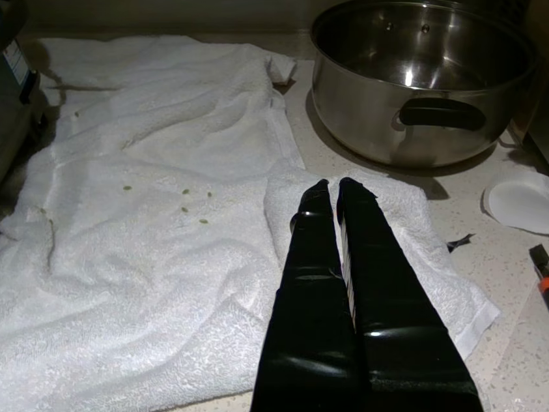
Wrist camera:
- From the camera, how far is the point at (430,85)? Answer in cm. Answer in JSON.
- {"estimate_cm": 54.6}
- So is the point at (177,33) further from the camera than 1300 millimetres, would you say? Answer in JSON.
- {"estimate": false}
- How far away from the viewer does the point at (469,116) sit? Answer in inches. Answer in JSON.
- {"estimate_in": 13.7}
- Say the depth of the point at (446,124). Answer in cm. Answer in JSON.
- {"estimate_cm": 34.8}
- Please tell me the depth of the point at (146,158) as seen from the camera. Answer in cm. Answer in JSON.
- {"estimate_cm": 48.2}
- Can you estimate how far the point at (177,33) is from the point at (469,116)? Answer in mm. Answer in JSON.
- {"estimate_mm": 488}
